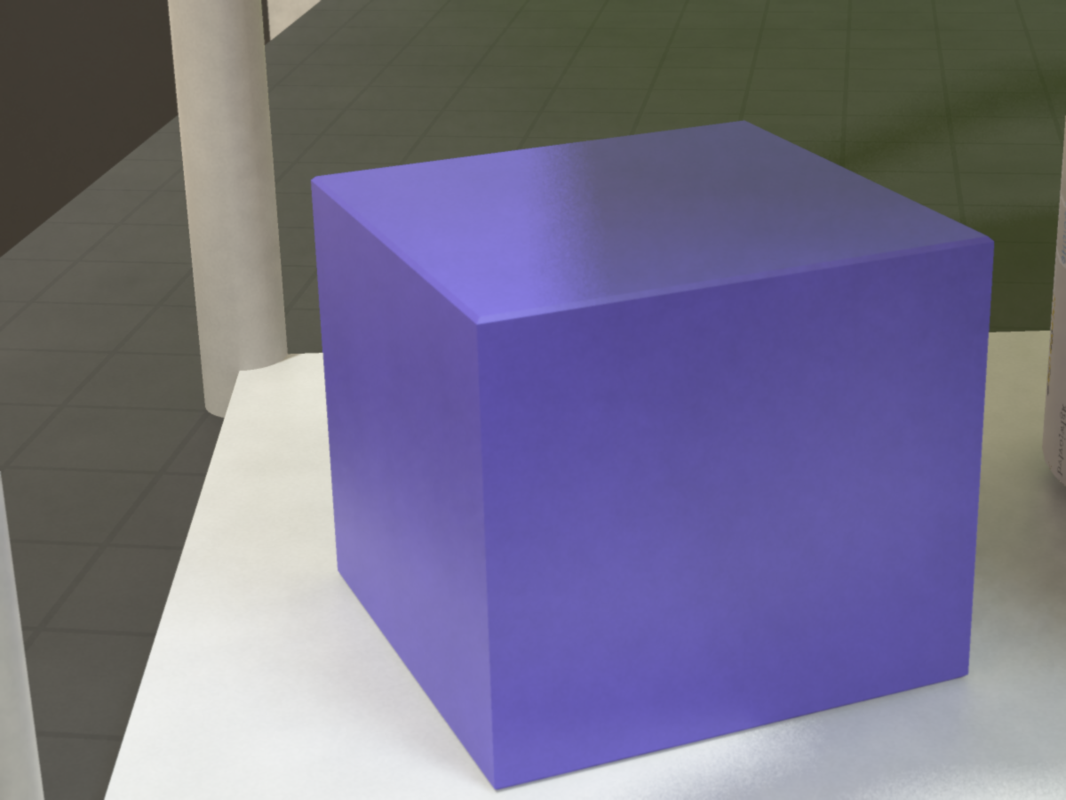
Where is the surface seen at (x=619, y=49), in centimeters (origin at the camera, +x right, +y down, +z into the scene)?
(3.8, -15.2, 90.0)

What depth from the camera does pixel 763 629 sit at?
0.34m

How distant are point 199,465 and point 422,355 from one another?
6.82 inches

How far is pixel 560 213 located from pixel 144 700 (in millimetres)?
112

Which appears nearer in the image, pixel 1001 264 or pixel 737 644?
pixel 737 644

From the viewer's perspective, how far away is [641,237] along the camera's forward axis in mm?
337

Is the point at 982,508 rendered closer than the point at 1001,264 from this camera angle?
Yes

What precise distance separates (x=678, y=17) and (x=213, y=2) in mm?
510

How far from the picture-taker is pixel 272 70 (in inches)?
34.61

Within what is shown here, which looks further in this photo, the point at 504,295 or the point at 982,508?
the point at 982,508

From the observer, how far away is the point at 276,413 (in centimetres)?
48.5

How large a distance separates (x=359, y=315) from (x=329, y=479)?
0.10 meters

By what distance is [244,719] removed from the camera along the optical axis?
356mm

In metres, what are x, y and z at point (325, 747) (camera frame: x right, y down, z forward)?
(-0.035, 0.058, 0.347)

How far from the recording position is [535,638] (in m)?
0.33

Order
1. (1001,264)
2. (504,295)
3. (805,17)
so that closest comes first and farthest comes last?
1. (504,295)
2. (1001,264)
3. (805,17)

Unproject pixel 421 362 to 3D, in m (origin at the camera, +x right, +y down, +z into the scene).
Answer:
(-0.018, -0.006, 0.331)

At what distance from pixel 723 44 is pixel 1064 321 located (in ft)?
1.67

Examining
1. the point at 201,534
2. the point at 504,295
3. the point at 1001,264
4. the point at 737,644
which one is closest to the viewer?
the point at 504,295

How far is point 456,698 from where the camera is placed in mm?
344

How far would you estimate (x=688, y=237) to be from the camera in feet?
1.10

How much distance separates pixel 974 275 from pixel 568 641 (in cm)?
8.8

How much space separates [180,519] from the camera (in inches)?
18.22
